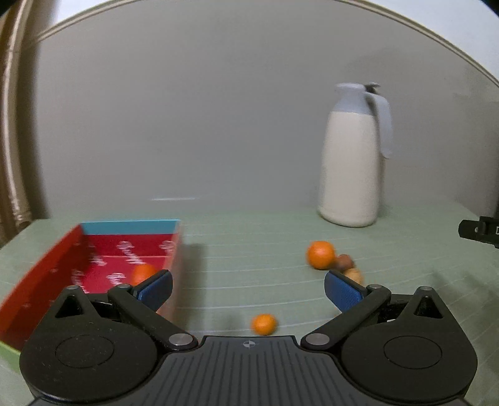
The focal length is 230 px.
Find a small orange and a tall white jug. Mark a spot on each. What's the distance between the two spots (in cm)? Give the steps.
Small orange: at (264, 324), depth: about 18.9 cm
Tall white jug: at (349, 169), depth: about 36.9 cm
Difference across the image: about 23.9 cm
Depth difference = 36.9 - 18.9 = 18.0 cm
Distance = sqrt(difference across the image^2 + depth difference^2) = sqrt(23.9^2 + 18.0^2) = 29.9 cm
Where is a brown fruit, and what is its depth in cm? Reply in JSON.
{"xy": [343, 261], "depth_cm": 26.0}
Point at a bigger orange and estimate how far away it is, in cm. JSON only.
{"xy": [321, 254], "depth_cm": 27.8}
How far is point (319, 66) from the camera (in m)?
0.411
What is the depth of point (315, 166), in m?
0.494
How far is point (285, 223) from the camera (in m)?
0.430
